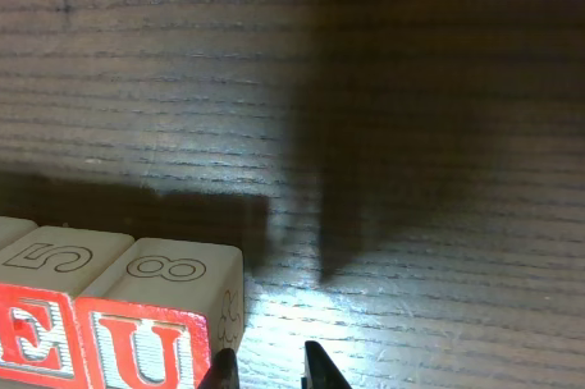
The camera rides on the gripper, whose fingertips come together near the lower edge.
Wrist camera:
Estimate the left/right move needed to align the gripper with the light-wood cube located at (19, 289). 0.052 m to the left or so.
